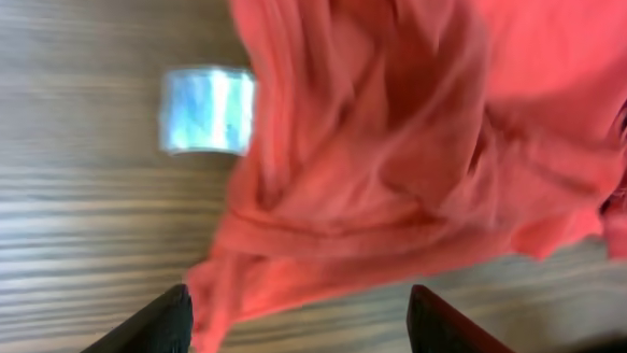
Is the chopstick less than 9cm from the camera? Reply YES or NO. There isn't a chopstick in this view.
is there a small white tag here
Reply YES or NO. YES
